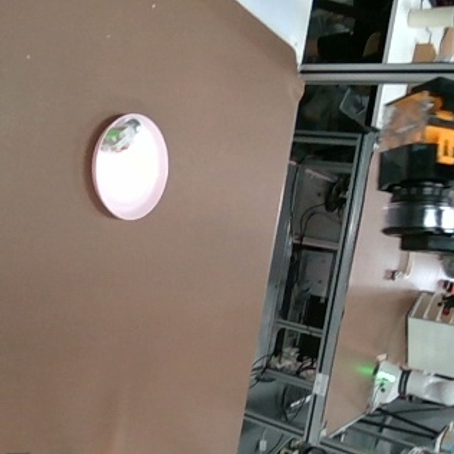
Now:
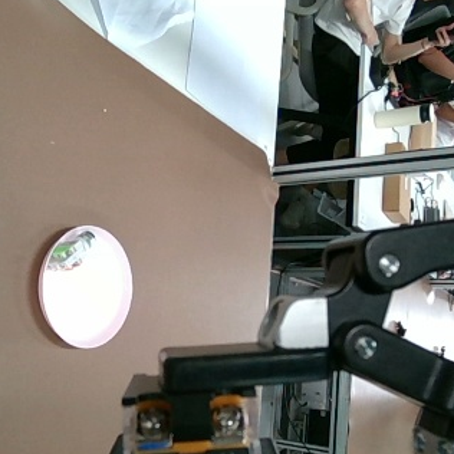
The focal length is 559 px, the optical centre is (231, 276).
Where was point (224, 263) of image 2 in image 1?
[247, 154]
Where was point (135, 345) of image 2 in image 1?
[166, 221]
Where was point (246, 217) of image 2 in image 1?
[271, 112]
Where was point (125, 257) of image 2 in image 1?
[163, 143]
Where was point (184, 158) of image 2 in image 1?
[220, 54]
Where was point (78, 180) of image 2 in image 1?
[128, 71]
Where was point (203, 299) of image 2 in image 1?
[226, 185]
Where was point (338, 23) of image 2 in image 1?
out of view
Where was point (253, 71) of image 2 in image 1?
out of view
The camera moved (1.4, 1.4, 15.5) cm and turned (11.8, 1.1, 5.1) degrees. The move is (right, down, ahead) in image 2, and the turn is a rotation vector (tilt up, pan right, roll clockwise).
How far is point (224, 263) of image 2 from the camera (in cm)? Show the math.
In image 1: (247, 154)
Lens distortion: small
With the camera's turn undone = (247, 154) rotated by (-11.8, -1.1, -5.1) degrees = (230, 270)
Disparity in y = 270 - 263 = 7 px, too small to triangulate
Estimated depth ≈ 118.5 cm
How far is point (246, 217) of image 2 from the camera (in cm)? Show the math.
In image 1: (271, 112)
Lens distortion: small
With the camera's turn undone = (271, 112) rotated by (-11.8, -1.1, -5.1) degrees = (250, 229)
Disparity in y = 229 - 217 = 12 px
Pixels from centre = 229 - 276 = -47 px
Depth = (focal length × move down - pixels from centre × move ahead) / disparity = (559 × 1.4 - (-47) × 15.5) / 12 = (782.6 - (-728.5)) / 12 = 1511.1 / 12 = 125.9 cm
